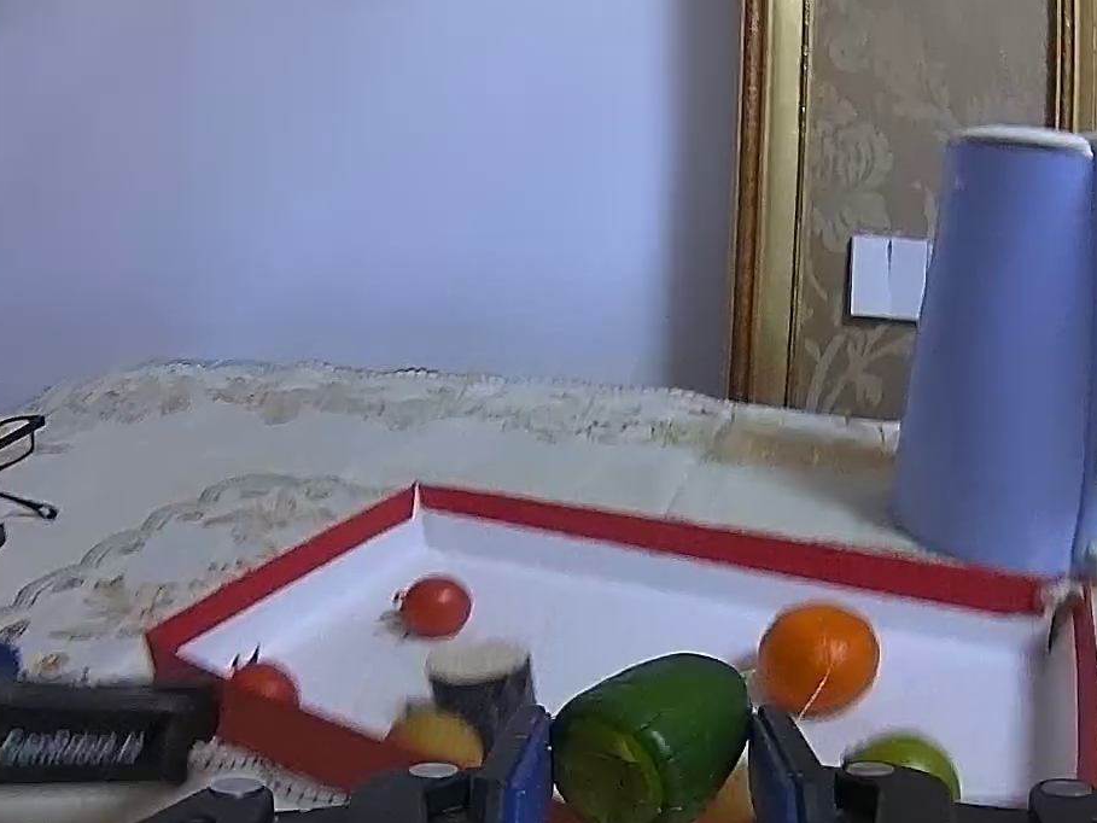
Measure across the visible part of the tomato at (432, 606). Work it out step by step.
Actual span ~ 3.1 cm
Edges: (396, 606), (471, 606)
Apparent span = 471 - 396 = 75 px
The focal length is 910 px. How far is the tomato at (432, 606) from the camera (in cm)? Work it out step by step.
Distance from the camera = focal length * actual span / apparent span = 910 * 3.1 / 75 = 37.6 cm
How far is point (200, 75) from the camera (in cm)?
100.2
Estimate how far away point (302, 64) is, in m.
0.994
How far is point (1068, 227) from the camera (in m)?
0.394
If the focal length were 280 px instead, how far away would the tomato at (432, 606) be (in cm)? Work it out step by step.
Distance from the camera = focal length * actual span / apparent span = 280 * 3.1 / 75 = 11.6 cm
